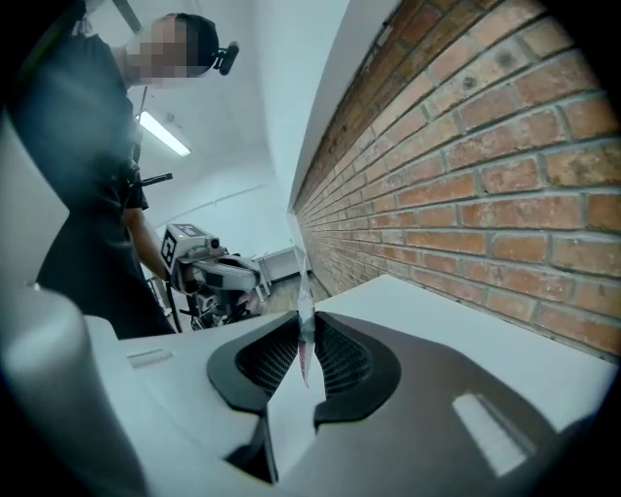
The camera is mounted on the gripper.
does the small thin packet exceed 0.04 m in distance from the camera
yes
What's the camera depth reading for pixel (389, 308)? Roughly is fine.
0.35 m from the camera.
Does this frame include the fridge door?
no
